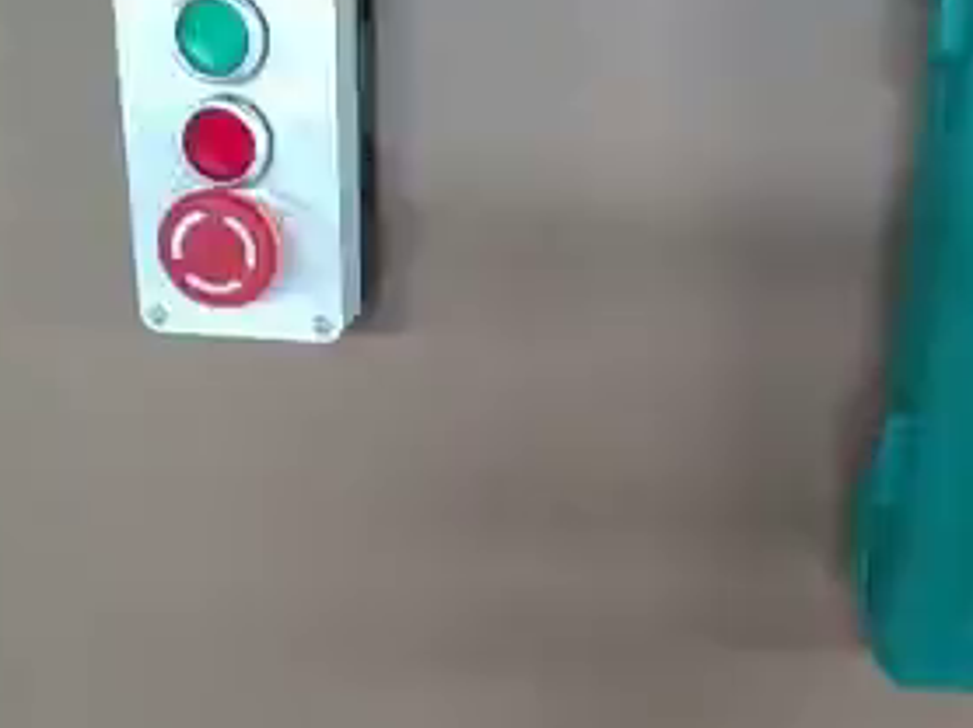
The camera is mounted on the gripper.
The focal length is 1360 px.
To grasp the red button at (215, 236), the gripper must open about 0.04 metres.
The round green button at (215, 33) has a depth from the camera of 0.42 metres.
